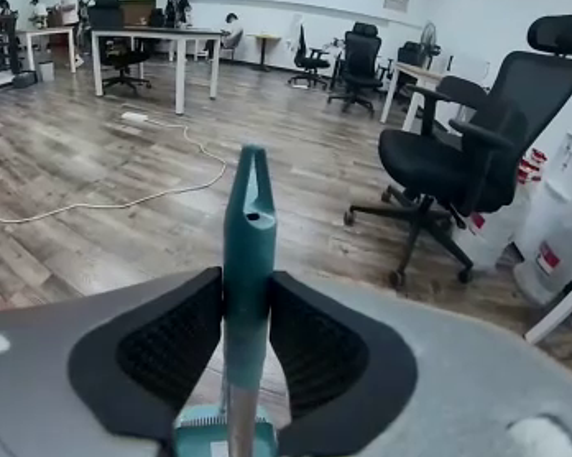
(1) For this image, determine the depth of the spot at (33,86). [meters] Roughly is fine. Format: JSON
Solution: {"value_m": 1.84}
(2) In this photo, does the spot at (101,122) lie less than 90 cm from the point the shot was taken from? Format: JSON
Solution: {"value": false}
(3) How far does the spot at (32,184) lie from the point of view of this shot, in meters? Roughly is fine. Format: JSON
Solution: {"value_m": 0.91}
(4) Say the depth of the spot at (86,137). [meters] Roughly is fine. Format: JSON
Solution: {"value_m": 1.33}
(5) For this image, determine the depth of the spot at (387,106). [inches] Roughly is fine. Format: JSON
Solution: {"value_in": 102}
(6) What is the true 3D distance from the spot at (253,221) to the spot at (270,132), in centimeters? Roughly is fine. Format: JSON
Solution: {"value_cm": 201}
